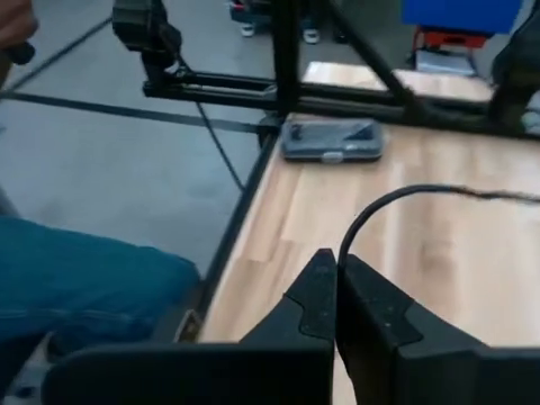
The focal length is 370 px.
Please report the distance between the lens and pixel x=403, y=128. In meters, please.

0.593m or so.

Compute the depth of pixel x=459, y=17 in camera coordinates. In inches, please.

Close to 64.6in.

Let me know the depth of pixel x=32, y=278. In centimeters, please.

The camera is 60.6cm from pixel x=32, y=278.

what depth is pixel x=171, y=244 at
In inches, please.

Depth: 54.5in.

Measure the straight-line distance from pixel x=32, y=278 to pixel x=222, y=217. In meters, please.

About 0.869m apart.

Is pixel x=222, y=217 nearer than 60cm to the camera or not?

nope

